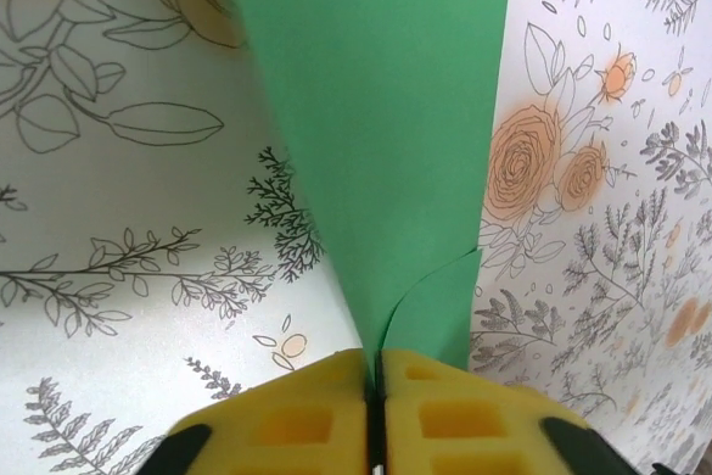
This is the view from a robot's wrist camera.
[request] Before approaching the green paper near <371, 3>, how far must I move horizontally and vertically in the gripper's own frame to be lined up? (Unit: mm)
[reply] left: 1 millimeter / up: 65 millimeters
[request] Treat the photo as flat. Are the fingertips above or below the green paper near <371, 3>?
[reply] below
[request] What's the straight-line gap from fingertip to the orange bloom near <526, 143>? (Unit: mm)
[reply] 94 millimeters
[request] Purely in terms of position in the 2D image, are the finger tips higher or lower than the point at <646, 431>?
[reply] higher
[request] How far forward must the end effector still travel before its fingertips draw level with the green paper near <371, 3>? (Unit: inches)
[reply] 1.6 inches
